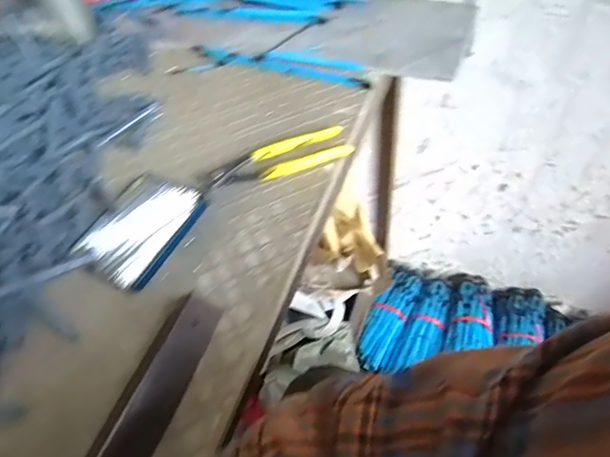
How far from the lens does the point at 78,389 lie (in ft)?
1.303

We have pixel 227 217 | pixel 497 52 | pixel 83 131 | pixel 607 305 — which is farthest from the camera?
pixel 607 305

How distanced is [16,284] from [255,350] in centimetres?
23.2

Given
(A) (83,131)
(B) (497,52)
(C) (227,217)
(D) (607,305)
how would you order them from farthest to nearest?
(D) (607,305), (B) (497,52), (A) (83,131), (C) (227,217)

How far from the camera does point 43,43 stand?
2.173ft

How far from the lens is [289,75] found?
64.0 cm

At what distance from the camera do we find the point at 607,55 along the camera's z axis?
696 mm

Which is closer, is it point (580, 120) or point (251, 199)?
point (251, 199)

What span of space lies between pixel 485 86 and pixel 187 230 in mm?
589

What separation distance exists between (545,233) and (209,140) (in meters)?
0.781

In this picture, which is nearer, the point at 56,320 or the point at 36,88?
the point at 56,320

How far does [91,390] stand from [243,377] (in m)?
0.134

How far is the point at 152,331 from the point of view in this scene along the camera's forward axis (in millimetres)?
422

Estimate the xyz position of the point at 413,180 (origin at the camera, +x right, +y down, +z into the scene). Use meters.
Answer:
(0.240, -0.106, 1.022)

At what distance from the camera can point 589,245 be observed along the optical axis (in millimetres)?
985

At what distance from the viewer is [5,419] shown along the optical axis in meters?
0.379

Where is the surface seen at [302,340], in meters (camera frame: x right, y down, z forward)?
(-0.005, 0.237, 0.983)

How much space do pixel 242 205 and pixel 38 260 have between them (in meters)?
0.203

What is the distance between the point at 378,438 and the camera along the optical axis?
0.201m

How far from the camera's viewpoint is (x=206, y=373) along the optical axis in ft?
1.277

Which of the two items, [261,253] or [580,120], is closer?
[261,253]

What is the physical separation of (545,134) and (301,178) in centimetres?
54.8

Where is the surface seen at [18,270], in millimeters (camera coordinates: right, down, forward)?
(-268, 40, 434)
